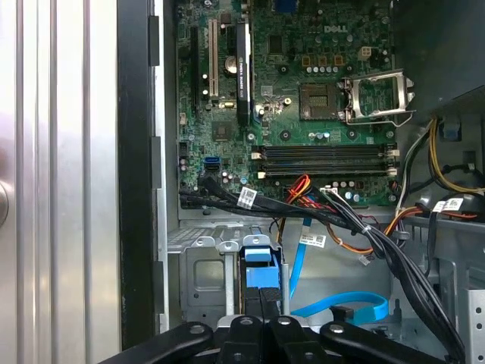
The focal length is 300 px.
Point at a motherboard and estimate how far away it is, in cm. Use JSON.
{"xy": [268, 67], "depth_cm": 34.2}
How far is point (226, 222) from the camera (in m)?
0.347
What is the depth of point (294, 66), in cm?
34.2
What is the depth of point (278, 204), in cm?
26.2
